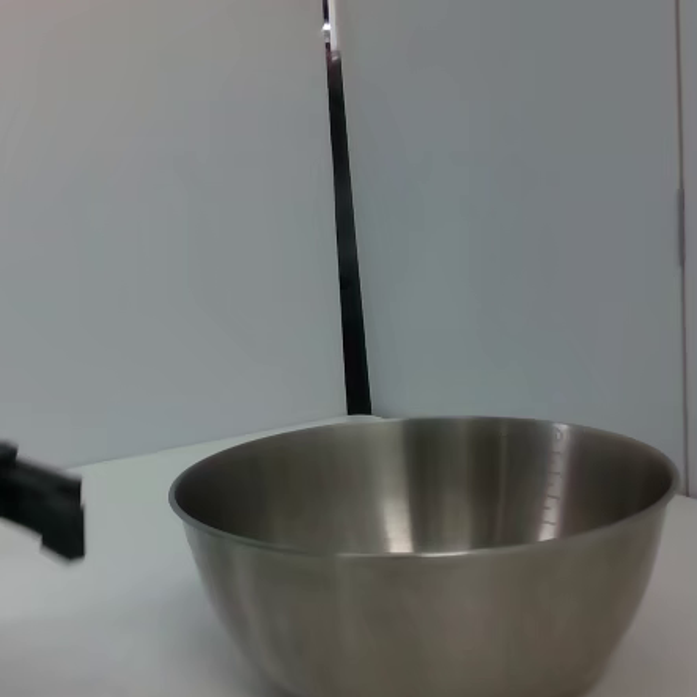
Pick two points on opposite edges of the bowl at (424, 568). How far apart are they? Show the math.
Real size ≈ 17.9 cm
Opposite edges: (199, 571), (650, 571)
Apparent size = 650 - 199 = 451 px
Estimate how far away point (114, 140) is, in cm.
85.7
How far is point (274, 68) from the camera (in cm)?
92.1
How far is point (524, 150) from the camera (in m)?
0.735
